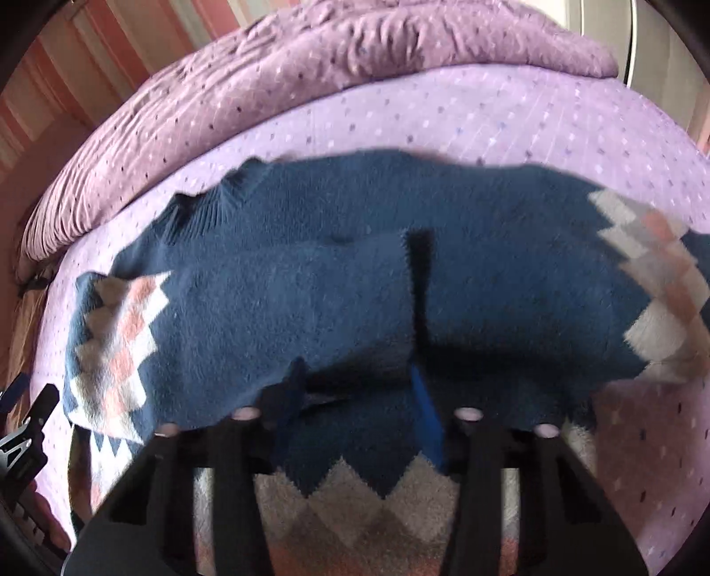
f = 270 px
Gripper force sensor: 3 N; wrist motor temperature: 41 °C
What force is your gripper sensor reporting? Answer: 3 N
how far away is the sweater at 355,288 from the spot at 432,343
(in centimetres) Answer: roughly 5.3 cm
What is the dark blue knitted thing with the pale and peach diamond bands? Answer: It is a sweater.
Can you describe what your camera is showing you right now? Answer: A navy sweater with diamond-patterned bands lies with one sleeve folded across it on a lilac spotted surface, with black gripper fingers in the foreground.
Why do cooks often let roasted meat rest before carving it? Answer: Resting helps the meat hold on to more of its juices when it is cut.
